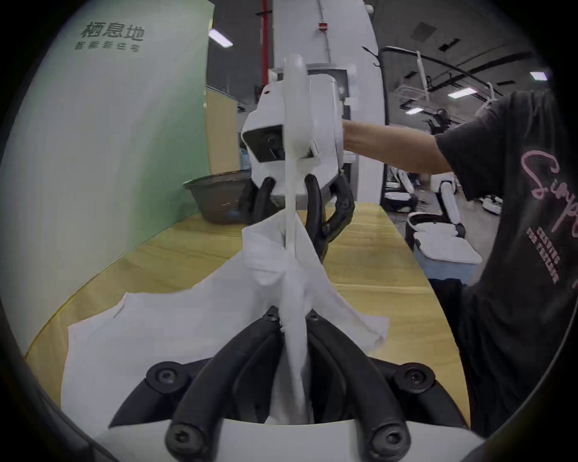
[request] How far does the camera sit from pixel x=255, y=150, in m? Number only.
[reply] 0.124
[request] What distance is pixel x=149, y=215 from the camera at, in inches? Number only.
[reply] 18.7
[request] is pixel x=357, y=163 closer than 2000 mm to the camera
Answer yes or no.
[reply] yes
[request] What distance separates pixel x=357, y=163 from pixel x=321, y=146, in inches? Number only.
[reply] 50.7
